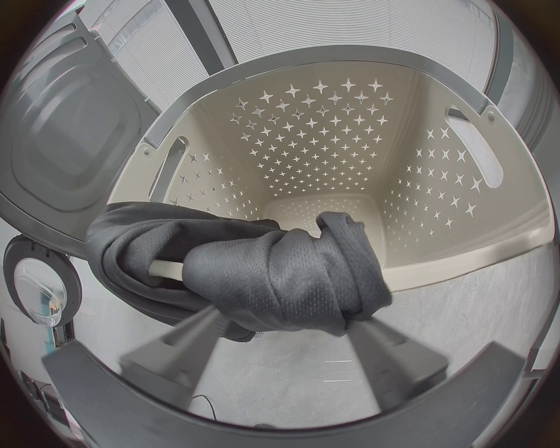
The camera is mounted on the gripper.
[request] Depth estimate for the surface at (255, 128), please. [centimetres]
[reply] 23.4 cm.
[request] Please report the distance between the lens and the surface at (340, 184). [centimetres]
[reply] Estimated at 36.4 cm.
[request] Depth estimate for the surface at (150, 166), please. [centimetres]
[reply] I'd say 13.7 cm.
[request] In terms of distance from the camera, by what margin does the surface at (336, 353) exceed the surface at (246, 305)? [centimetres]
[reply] Approximately 20.8 cm.
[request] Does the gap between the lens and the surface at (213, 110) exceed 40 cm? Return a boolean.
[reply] False
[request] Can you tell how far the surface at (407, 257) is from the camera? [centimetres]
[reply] Around 23.4 cm.
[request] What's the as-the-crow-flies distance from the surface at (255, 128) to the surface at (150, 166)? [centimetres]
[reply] Approximately 17.7 cm.
